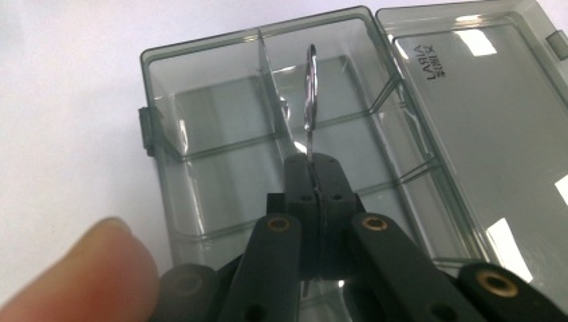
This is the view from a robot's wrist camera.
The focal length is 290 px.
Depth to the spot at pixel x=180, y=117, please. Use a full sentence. The camera sees the spot at pixel x=180, y=117 at a depth of 18.5 cm.
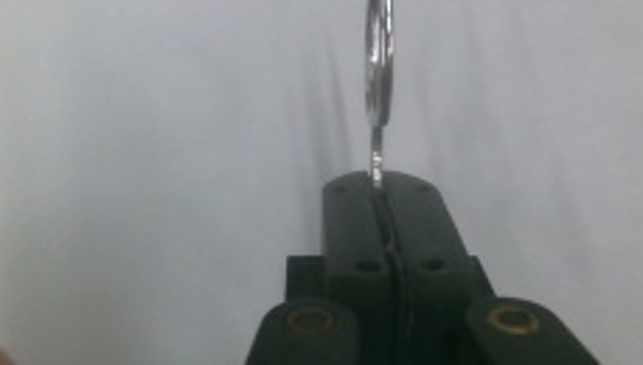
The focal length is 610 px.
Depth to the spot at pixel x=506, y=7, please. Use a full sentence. The camera sees the spot at pixel x=506, y=7 at a depth of 14.4 cm.
